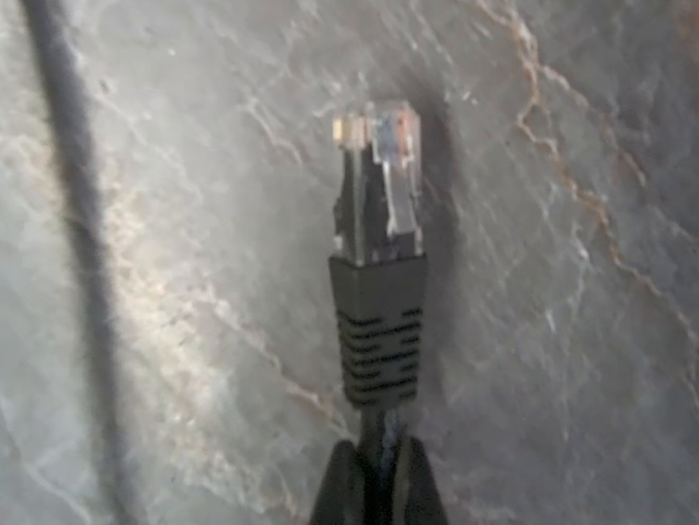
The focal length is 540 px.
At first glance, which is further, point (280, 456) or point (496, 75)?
point (280, 456)

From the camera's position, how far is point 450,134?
3.57 inches

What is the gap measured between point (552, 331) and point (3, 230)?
0.099 metres

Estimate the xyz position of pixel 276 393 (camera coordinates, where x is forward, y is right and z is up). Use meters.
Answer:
(0.105, -0.013, -0.022)

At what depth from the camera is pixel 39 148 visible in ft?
0.301

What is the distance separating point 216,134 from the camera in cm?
9.1

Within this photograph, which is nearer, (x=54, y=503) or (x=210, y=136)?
(x=210, y=136)

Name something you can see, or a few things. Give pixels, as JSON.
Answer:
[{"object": "plug", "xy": [379, 202]}]

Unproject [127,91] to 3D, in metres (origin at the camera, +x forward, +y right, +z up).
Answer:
(0.089, -0.037, 0.027)

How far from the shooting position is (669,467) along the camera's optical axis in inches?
4.32

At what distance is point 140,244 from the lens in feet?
0.317

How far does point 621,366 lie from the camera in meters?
0.103

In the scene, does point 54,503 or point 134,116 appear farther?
point 54,503

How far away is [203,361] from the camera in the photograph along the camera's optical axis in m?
0.103

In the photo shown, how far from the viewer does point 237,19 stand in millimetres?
85

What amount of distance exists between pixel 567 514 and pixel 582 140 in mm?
69

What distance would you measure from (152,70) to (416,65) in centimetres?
4.4

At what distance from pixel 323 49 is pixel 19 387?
7.9 cm
